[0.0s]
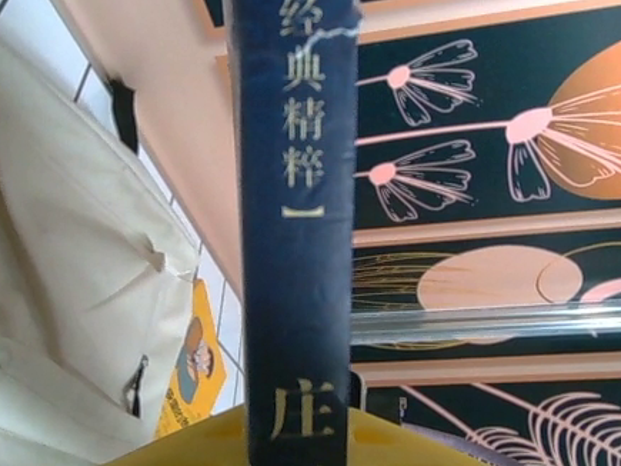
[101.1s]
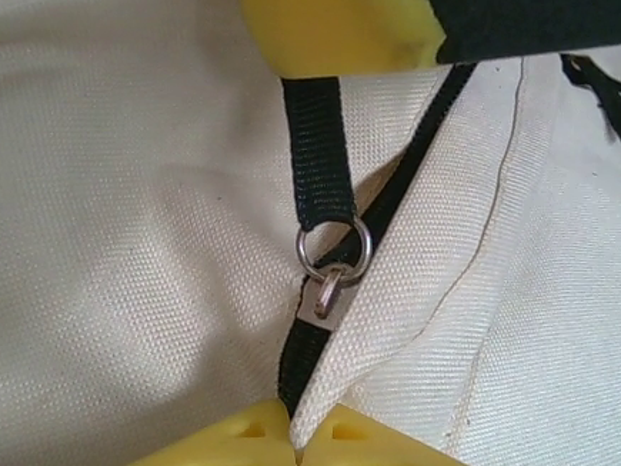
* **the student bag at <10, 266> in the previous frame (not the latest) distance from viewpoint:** 33.1 centimeters
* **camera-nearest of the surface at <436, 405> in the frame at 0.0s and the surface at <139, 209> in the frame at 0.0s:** the surface at <139, 209> in the frame at 0.0s
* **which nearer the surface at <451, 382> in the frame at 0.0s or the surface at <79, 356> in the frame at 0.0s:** the surface at <79, 356> in the frame at 0.0s
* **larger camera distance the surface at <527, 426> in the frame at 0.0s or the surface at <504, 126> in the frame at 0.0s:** the surface at <527, 426> in the frame at 0.0s
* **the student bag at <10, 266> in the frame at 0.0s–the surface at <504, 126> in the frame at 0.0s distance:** 50.4 centimeters
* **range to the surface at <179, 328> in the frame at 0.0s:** 55.7 centimeters
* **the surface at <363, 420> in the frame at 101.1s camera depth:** 8.4 centimeters
